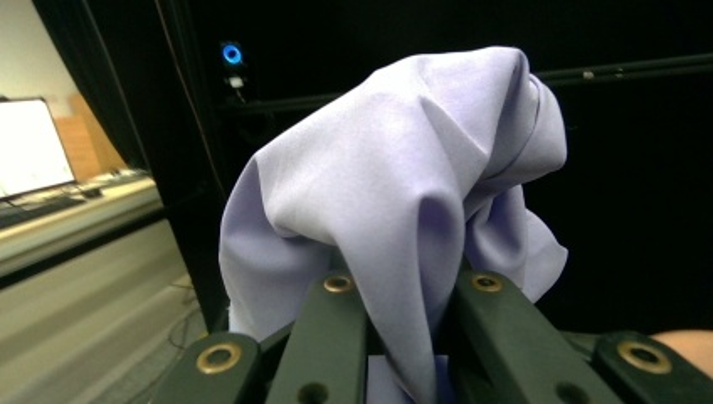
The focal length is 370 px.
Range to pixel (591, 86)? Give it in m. 1.028
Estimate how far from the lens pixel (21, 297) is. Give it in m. 1.181
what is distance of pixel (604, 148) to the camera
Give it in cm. 105.5
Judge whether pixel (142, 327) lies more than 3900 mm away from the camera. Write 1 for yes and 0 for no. 0
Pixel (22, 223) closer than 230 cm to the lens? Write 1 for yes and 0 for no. 1
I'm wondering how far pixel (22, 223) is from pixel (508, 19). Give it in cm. 169.4
